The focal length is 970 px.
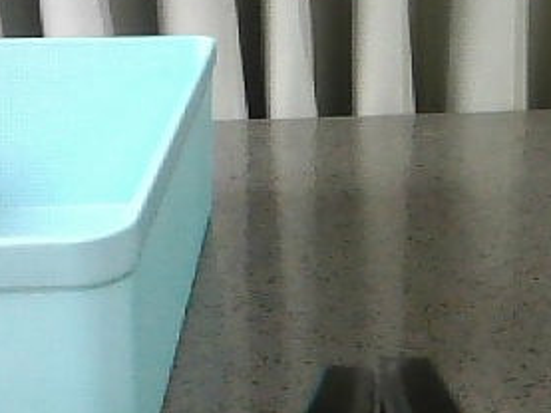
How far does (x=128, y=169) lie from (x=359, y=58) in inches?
10.23

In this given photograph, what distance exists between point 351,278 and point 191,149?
0.345 ft

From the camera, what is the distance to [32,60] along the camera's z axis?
0.572 metres

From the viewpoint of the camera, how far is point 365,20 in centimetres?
76.2

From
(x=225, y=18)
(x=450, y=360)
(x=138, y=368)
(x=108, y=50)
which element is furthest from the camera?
(x=225, y=18)

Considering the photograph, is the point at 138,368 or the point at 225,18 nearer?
the point at 138,368

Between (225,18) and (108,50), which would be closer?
(108,50)

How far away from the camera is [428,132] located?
725mm

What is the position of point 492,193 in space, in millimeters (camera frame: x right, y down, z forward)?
(134, -8, 594)

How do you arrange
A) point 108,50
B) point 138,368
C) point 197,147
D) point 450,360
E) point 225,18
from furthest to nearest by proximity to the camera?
point 225,18 → point 108,50 → point 197,147 → point 450,360 → point 138,368

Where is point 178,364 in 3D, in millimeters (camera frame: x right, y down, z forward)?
(-40, 66, 416)

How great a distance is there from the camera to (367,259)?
51.0cm

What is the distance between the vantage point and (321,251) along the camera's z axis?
52.2 cm

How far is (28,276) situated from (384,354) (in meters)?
0.182

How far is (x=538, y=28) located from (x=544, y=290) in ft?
1.223

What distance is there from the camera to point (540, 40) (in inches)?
30.52

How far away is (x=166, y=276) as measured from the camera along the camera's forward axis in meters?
0.373

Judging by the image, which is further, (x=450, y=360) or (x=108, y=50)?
(x=108, y=50)

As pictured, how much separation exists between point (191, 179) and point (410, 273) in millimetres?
120

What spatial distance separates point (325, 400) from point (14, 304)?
192mm

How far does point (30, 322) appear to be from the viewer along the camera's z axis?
0.924ft

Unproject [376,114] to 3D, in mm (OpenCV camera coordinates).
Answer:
(83, -76, 793)

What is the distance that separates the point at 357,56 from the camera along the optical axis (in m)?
0.780
